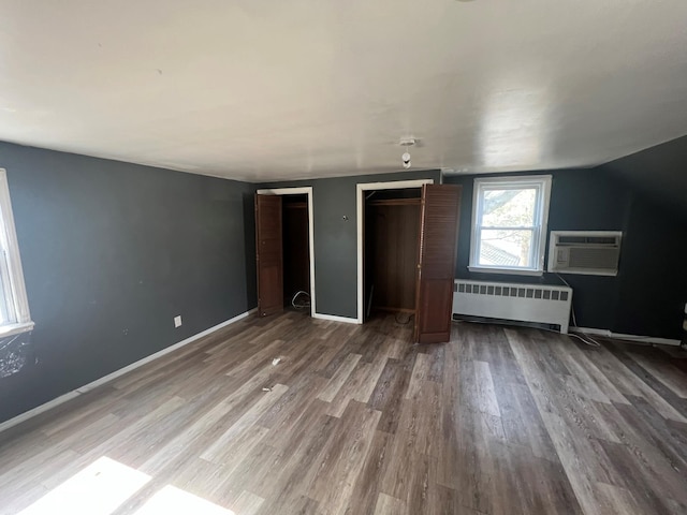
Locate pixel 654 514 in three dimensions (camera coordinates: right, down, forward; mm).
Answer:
(1636, 1353, 1451)

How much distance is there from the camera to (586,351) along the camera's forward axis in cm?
322

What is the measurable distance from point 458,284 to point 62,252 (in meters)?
4.42

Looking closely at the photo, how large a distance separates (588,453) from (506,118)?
2.24 meters

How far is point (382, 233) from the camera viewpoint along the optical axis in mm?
4574

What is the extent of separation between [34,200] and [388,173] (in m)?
3.45

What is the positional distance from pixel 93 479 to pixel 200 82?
233cm

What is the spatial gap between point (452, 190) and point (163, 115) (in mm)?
2841

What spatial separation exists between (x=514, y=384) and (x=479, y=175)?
9.02 ft

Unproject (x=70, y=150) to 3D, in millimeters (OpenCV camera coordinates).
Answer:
(-2265, -885, 2285)

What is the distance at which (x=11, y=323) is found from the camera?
210 cm

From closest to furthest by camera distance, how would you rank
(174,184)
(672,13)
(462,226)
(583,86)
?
(672,13)
(583,86)
(174,184)
(462,226)

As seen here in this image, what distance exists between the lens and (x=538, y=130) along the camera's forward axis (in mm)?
1885

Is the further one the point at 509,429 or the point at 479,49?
the point at 509,429

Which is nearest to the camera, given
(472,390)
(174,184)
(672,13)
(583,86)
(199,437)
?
(672,13)

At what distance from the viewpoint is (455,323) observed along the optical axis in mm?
4094

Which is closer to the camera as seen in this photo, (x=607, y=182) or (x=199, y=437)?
(x=199, y=437)

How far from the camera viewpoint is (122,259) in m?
2.76

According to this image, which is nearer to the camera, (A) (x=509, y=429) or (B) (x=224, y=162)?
(A) (x=509, y=429)

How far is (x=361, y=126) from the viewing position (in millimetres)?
1721

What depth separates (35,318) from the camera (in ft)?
7.20

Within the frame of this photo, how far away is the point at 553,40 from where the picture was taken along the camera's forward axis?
0.89 m

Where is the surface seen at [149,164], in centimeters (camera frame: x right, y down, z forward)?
(-205, -98, 291)
